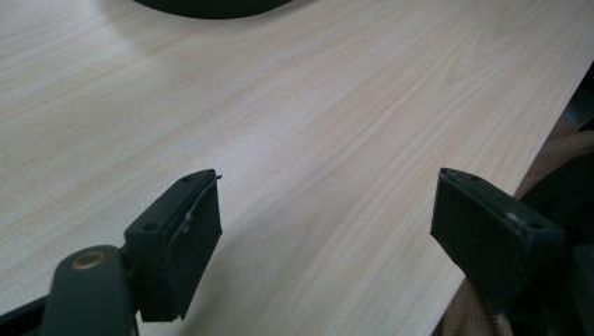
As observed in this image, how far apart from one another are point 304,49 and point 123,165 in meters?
0.120

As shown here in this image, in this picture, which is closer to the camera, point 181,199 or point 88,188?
point 181,199

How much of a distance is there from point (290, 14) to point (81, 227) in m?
0.165

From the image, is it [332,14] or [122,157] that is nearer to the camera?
[122,157]

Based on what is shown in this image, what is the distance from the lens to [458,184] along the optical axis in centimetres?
8.4

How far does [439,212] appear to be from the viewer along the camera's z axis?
0.093 m

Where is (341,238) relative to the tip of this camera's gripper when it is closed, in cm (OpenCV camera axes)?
(1.1, 2.5, 2.7)

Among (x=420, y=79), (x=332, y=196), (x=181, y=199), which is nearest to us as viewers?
(x=181, y=199)

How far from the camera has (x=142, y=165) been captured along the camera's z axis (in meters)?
0.134

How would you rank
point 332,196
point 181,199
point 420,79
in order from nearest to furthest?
point 181,199, point 332,196, point 420,79

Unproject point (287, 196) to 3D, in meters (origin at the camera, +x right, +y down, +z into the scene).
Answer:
(-0.004, 0.013, 0.143)

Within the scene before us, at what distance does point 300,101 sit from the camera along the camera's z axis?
168mm

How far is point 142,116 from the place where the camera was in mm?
143

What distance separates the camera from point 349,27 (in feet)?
0.666

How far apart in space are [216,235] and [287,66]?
11.5cm

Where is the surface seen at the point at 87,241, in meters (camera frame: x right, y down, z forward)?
(-0.081, 0.028, 0.117)

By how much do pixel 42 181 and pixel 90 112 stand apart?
0.117ft

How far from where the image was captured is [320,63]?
0.601 feet

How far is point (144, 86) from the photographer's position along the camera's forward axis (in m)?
0.150

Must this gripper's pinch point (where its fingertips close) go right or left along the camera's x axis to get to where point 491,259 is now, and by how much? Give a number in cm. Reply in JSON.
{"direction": "right", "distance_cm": 3.7}

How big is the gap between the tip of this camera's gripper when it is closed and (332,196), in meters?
0.036

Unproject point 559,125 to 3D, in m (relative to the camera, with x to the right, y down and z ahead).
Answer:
(0.262, -0.043, 0.301)

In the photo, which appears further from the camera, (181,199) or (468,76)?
(468,76)

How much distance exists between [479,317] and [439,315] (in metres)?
0.074

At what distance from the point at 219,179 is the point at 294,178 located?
1.40 inches

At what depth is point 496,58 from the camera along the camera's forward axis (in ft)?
0.742

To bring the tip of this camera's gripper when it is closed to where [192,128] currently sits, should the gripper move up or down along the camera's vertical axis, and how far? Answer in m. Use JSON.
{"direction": "up", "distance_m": 0.027}
